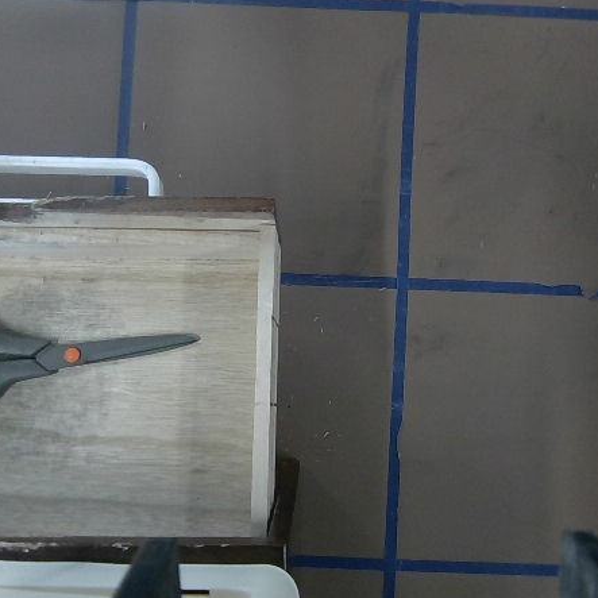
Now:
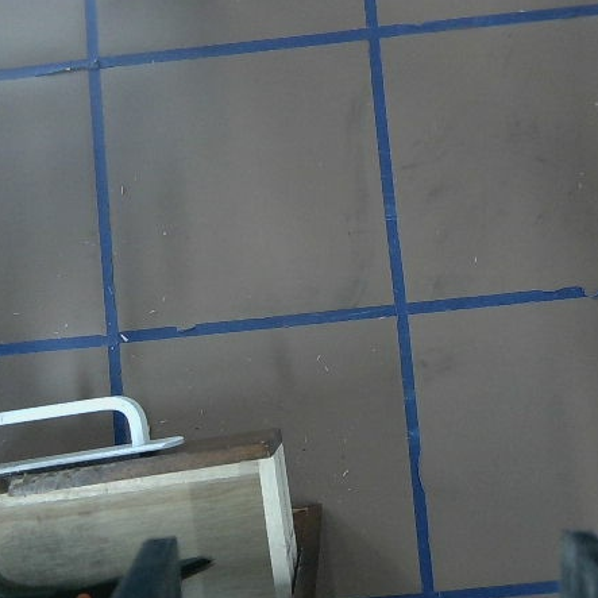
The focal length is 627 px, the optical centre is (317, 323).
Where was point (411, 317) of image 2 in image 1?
[411, 292]
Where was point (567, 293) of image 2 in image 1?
[565, 290]
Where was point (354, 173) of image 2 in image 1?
[376, 143]
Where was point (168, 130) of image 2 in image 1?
[197, 73]
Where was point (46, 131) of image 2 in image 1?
[75, 56]
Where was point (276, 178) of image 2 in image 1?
[298, 137]
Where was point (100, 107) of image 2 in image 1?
[133, 40]
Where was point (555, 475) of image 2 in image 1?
[527, 464]
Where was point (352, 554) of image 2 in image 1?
[322, 513]
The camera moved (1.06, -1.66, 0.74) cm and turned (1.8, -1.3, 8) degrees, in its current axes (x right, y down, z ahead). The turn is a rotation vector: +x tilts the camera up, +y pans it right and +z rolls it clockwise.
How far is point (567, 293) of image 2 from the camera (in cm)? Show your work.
Match in image 1: (565, 290)
Lens distortion: small
Without the rotation = (565, 290) rotated by (-1.8, 1.3, -8) degrees = (575, 274)
Parallax in y = 274 - 293 = -19 px
Pixels from centre = 274 - 323 = -49 px
Depth = (focal length × move down - pixels from centre × move ahead) / parallax = (627 × (-1.66) - (-49) × 0.74) / (-19) = (-1040.82 - (-36.26)) / (-19) = -1004.56 / (-19) = 52.9 cm
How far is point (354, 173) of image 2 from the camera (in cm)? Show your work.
Match in image 1: (376, 143)
Lens distortion: small
Without the rotation = (376, 143) rotated by (-1.8, 1.3, -8) degrees = (366, 156)
Parallax in y = 156 - 173 = -17 px
Pixels from centre = 156 - 323 = -167 px
Depth = (focal length × move down - pixels from centre × move ahead) / parallax = (627 × (-1.66) - (-167) × 0.74) / (-17) = (-1040.82 - (-123.58)) / (-17) = -917.24 / (-17) = 54.0 cm
